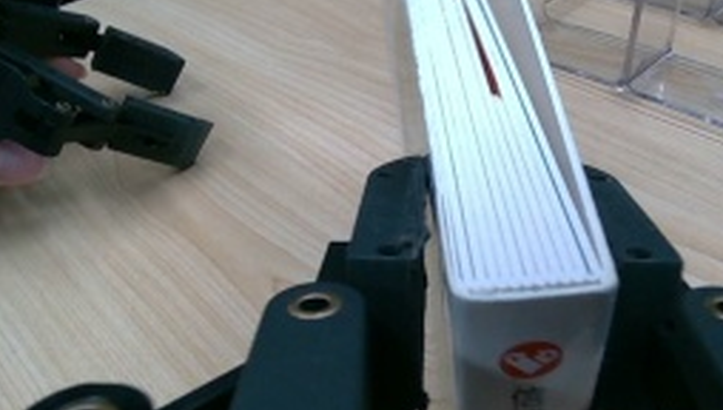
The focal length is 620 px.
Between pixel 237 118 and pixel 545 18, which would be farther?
pixel 545 18

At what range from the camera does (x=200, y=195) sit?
11.06 inches

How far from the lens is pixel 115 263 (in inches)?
10.08

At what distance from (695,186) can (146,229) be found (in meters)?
0.23

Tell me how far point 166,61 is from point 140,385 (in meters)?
0.18

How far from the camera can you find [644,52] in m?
0.28

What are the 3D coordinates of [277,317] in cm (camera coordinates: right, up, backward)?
(-0.9, -1.3, -7.2)

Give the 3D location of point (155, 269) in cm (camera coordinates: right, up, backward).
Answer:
(-7.8, -2.5, -25.0)

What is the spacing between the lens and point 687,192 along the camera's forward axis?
0.24 meters

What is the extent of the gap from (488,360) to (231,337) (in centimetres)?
16.0

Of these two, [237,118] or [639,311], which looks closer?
[639,311]

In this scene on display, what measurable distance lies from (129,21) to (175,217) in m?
0.21

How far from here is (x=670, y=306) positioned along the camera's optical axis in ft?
0.24

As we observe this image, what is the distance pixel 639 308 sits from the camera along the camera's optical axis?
7.3 cm

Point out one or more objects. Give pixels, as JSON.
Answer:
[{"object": "book", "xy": [502, 192]}]

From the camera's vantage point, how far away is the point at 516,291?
0.07 meters

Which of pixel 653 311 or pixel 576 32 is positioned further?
pixel 576 32

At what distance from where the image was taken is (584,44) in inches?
13.12
